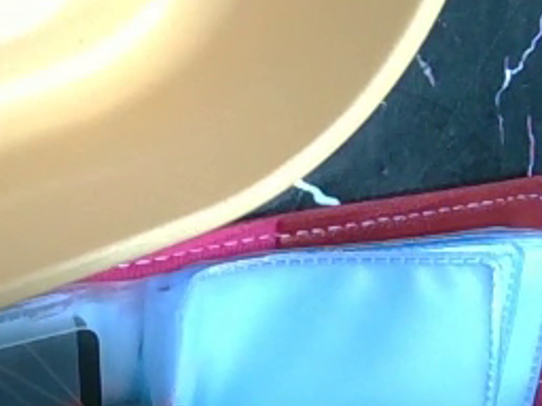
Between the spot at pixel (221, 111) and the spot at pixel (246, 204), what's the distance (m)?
0.019 metres

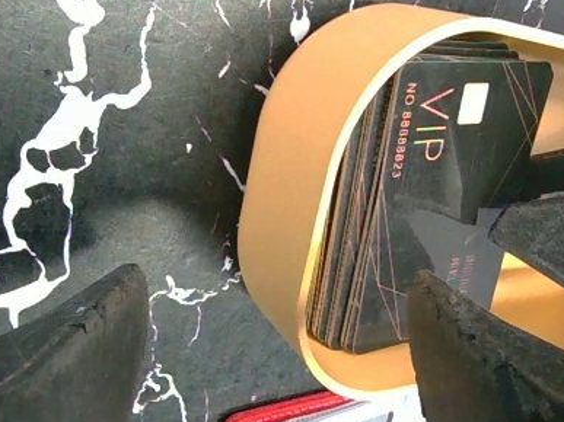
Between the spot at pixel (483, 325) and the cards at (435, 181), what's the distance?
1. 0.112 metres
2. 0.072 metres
2

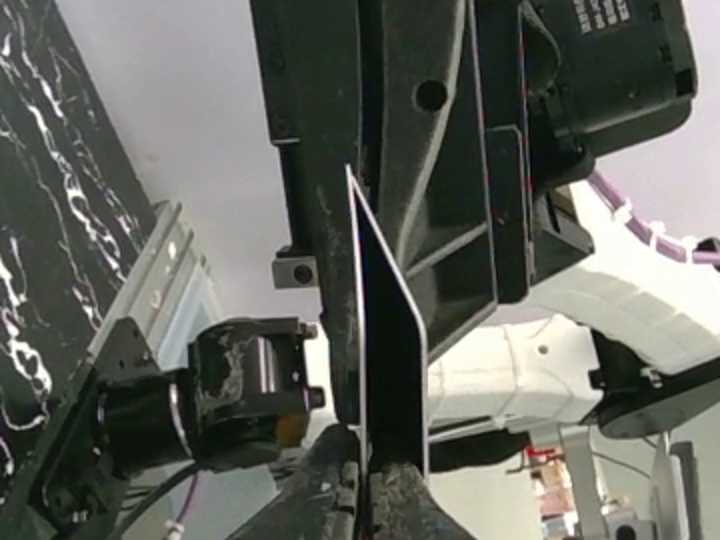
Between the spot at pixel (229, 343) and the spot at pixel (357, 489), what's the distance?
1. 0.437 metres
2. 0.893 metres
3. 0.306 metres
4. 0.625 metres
1

